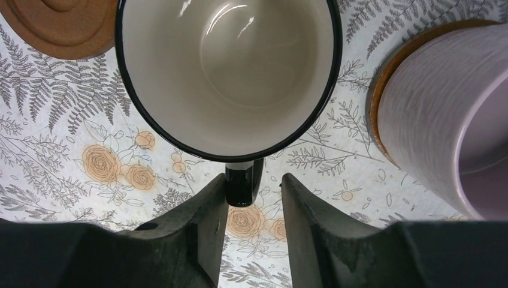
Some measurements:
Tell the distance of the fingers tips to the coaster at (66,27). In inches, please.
7.6
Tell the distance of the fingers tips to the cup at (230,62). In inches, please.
3.0
